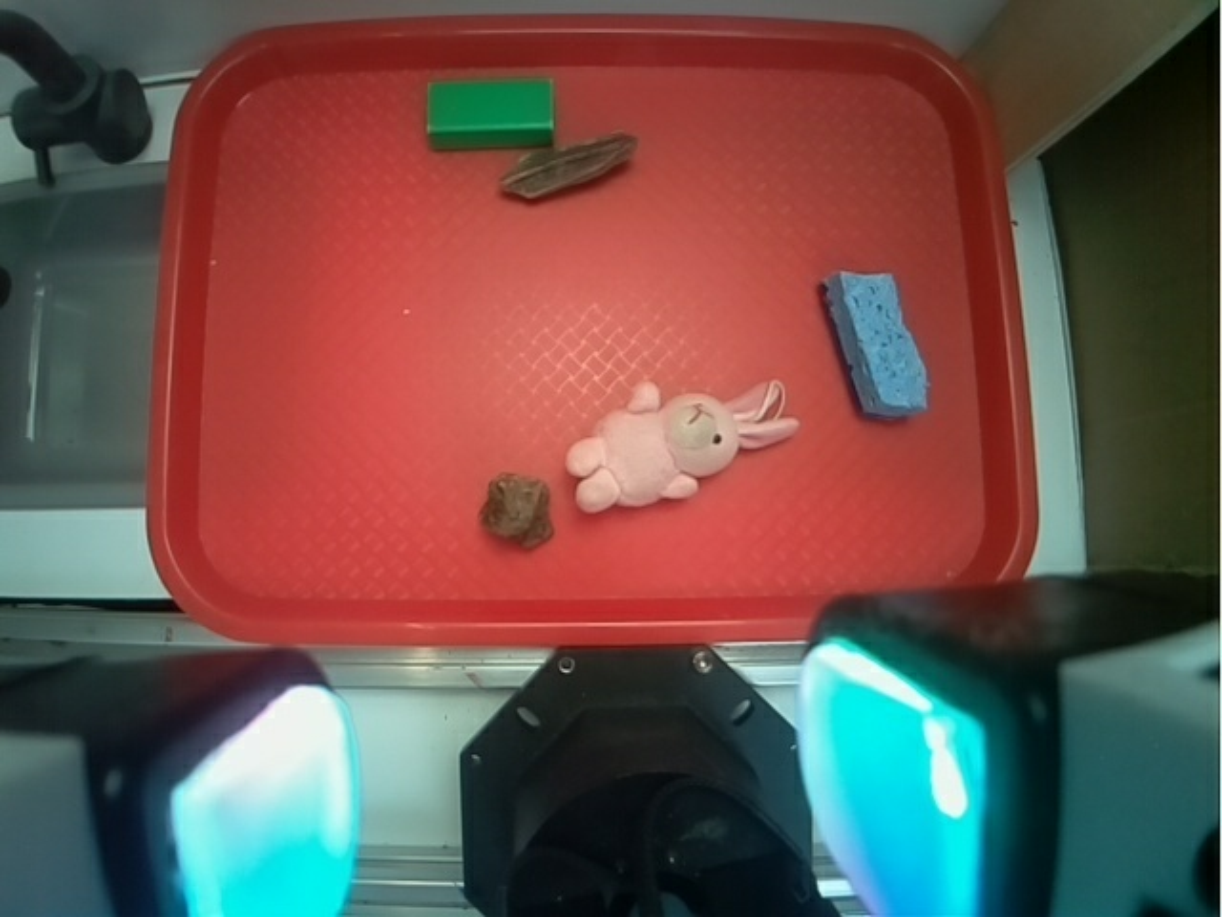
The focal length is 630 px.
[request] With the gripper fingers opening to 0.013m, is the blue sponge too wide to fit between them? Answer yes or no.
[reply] yes
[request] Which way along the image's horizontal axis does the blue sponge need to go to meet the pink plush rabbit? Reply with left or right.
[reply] left
